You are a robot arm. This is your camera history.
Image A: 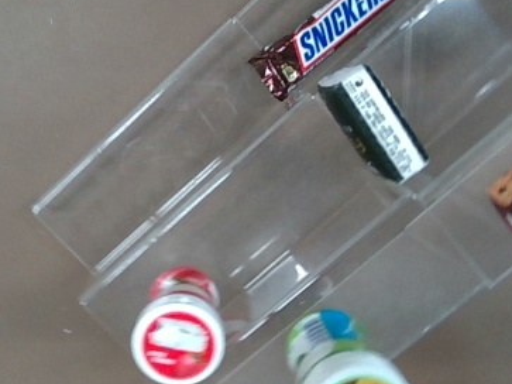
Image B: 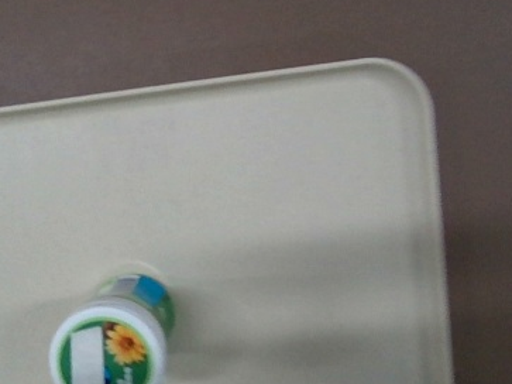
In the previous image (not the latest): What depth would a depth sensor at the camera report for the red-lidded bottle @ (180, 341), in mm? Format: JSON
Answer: {"estimate_mm": 321}
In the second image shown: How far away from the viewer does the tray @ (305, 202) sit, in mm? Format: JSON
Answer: {"estimate_mm": 328}
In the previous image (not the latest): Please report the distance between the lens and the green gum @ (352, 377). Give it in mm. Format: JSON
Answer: {"estimate_mm": 268}
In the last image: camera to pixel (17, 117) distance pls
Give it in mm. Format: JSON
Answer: {"estimate_mm": 313}
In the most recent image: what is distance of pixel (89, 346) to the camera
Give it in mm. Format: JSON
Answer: {"estimate_mm": 245}
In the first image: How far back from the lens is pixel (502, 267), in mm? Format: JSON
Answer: {"estimate_mm": 356}
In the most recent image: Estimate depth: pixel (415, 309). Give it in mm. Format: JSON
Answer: {"estimate_mm": 335}
